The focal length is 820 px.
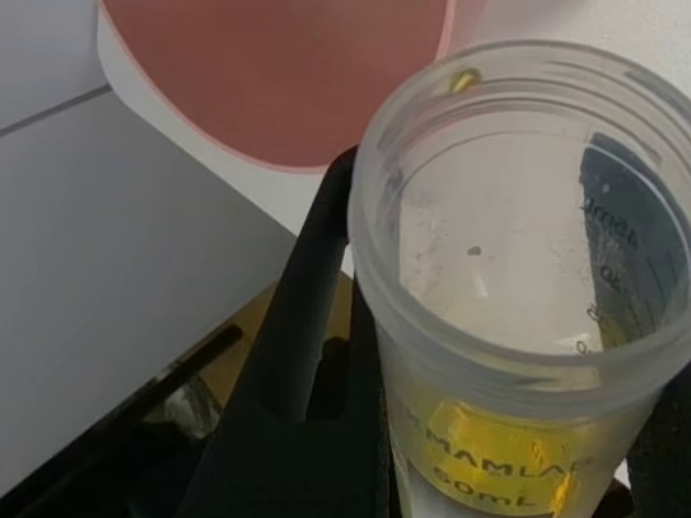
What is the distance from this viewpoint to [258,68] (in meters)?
0.299

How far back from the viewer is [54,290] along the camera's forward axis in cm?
54.8

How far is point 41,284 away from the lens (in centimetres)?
52.9

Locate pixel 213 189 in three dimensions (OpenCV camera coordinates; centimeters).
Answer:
(-10.0, -5.5, 63.9)

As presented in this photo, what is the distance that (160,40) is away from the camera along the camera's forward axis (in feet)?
0.960

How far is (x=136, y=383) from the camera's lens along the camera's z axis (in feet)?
2.480

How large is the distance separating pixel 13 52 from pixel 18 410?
0.304 metres

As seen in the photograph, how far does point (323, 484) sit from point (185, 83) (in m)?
0.238

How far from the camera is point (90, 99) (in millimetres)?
452

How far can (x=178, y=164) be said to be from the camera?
57.3 centimetres

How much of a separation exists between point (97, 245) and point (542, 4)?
0.368 m

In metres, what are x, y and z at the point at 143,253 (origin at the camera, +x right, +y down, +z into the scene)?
(-0.145, -0.005, 0.612)

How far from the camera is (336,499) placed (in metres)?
0.073

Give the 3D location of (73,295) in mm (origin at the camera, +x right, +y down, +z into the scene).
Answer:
(-179, 23, 568)

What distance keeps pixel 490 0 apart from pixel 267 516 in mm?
249

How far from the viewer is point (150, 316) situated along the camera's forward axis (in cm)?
69.2
